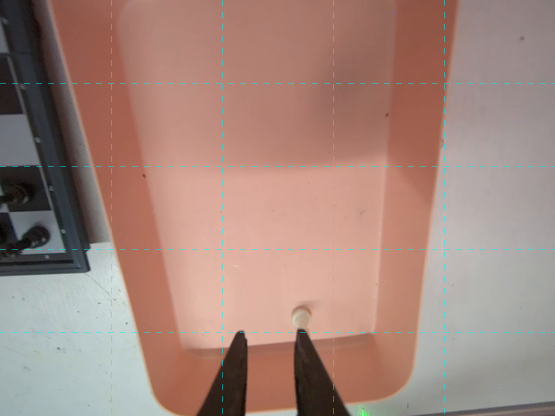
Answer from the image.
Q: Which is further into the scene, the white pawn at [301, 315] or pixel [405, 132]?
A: the white pawn at [301, 315]
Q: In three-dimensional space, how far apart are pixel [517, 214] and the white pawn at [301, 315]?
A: 18.2 cm
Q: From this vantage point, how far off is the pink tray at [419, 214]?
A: 15.3 cm
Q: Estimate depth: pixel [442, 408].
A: 25.2 cm
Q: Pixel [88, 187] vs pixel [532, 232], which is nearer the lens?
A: pixel [88, 187]
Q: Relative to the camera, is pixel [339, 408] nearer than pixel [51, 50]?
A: yep
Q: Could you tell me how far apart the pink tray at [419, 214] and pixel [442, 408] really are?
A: 22.2 cm
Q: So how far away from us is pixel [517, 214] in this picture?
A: 19.4 cm
